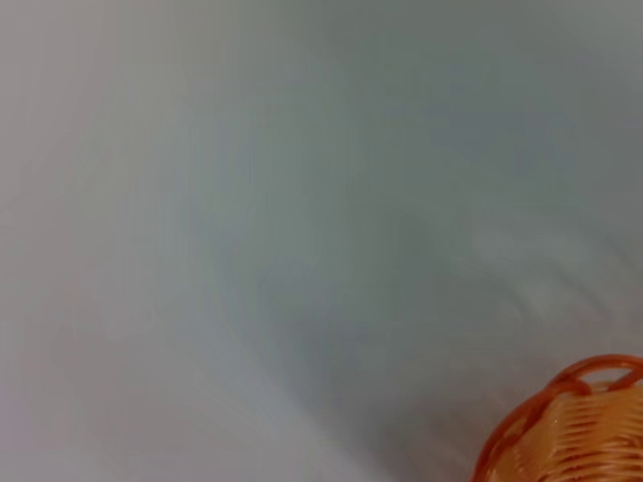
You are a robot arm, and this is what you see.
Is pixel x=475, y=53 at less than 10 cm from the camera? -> No.
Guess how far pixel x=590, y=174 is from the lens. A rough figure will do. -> 24 cm.
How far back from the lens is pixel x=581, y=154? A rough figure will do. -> 24 cm.
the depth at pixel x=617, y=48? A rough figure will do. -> 26 cm.
